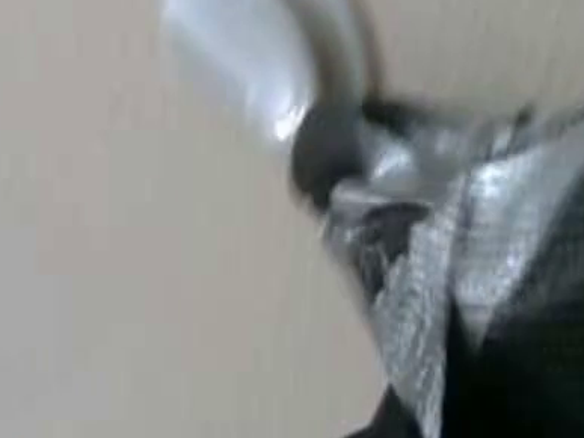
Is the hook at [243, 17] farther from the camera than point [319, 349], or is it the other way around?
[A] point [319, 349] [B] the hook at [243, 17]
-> [A] point [319, 349]
